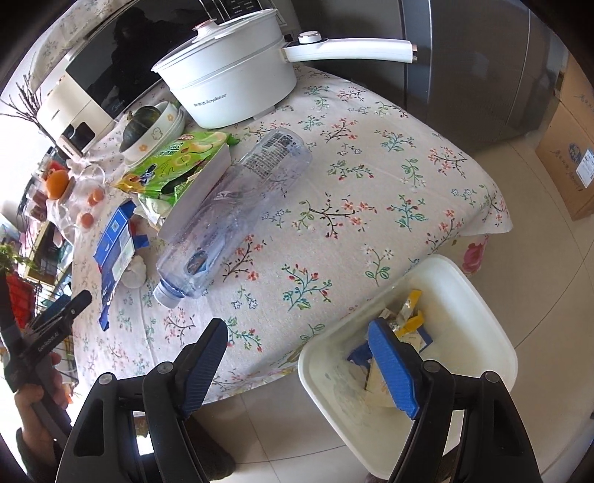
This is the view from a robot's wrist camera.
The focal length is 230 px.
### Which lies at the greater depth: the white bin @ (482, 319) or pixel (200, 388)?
The white bin @ (482, 319)

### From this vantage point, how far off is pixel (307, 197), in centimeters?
24.7 cm

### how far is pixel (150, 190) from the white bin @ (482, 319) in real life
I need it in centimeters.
43.9 cm

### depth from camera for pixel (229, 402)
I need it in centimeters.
49.3 cm

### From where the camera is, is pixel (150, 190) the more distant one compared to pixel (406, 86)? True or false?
False

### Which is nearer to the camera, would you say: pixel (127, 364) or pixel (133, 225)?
Pixel (127, 364)

